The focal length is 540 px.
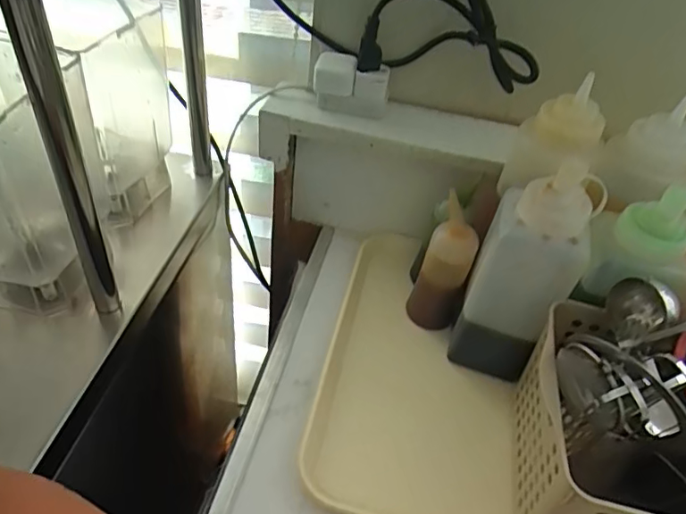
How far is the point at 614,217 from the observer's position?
0.462 metres

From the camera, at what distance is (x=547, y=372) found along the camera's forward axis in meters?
0.425

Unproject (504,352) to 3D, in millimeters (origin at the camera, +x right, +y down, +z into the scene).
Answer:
(158, 94, 531)

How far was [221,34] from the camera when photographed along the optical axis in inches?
28.61

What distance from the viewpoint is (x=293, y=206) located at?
2.253ft

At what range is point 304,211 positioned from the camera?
688 mm

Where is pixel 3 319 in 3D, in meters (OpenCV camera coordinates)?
(-0.342, 0.063, 0.529)

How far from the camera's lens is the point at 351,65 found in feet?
1.864

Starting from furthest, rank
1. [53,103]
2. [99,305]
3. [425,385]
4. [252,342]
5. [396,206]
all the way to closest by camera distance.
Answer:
[252,342] > [396,206] > [425,385] > [99,305] > [53,103]

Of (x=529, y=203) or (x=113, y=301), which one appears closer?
(x=529, y=203)

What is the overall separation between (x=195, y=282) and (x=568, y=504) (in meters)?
0.739

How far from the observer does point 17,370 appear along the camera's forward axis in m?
0.552

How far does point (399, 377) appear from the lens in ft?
1.935

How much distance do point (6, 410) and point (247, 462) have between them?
11.36 inches

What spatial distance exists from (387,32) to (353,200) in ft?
0.647

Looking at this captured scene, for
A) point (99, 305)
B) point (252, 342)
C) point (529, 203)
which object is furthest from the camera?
point (252, 342)

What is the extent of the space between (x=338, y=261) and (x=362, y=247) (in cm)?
3.3

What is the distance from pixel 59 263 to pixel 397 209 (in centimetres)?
37.3

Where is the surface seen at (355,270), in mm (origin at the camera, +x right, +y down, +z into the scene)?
(14, 16, 637)

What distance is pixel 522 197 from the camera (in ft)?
1.523

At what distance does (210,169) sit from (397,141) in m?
0.270

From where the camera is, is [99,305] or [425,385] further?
[425,385]

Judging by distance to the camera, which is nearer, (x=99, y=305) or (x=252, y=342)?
(x=99, y=305)
